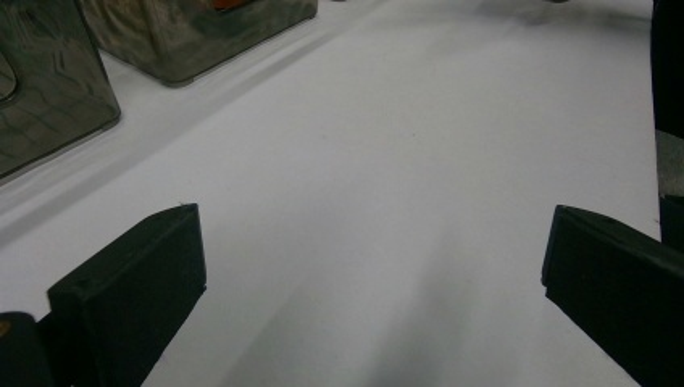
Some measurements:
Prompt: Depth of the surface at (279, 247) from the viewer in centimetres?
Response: Depth: 14.7 centimetres.

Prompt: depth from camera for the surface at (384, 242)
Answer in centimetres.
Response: I'd estimate 15.5 centimetres.

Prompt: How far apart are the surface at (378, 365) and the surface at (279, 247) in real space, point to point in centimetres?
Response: My estimate is 6.0 centimetres.

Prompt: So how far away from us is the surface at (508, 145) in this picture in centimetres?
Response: That's 21.0 centimetres.

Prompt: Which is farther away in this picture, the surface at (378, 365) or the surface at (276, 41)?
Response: The surface at (276, 41) sits farther back.

